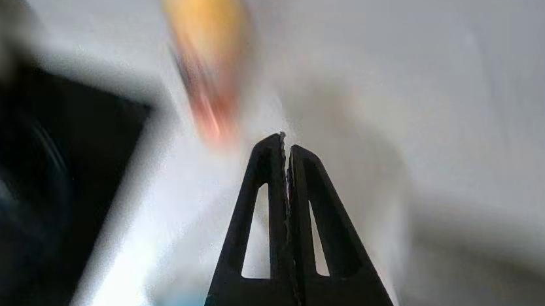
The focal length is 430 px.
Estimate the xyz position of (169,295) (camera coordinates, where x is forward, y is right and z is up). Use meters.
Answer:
(0.399, -0.100, -0.138)

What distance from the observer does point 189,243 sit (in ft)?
1.384

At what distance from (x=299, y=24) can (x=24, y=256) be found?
0.362 m

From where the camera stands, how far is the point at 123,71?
0.494 metres

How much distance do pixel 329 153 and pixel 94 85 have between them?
28.1cm

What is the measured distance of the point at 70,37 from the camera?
0.505 metres

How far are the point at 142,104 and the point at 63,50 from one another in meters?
0.126

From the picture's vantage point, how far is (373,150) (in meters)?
0.483

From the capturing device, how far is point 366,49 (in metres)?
0.435

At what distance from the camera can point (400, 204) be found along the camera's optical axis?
46.1cm

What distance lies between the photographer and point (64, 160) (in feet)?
1.458

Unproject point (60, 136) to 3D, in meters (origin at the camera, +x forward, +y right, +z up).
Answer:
(0.455, -0.236, 0.019)

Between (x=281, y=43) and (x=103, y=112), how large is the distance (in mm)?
213

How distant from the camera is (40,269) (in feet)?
1.306

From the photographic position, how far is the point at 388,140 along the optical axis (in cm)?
48.9

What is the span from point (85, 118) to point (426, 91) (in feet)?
1.220

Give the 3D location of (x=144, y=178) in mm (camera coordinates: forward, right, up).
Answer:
(444, -137, -27)

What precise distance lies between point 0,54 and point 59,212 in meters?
0.201
